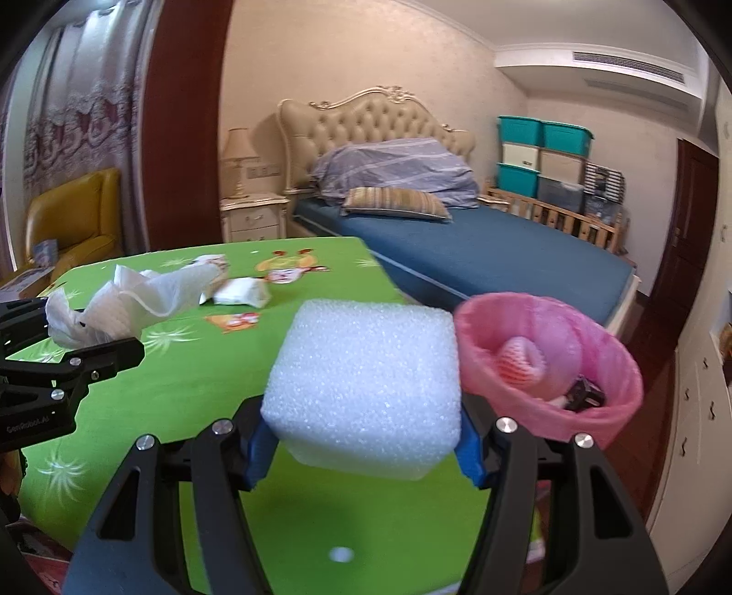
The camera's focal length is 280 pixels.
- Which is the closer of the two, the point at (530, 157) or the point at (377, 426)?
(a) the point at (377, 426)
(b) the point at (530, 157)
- a
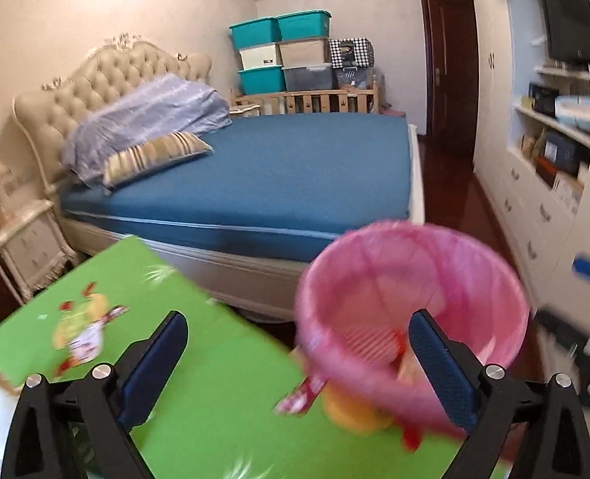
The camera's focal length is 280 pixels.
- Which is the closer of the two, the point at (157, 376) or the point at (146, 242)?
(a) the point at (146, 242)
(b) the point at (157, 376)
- b
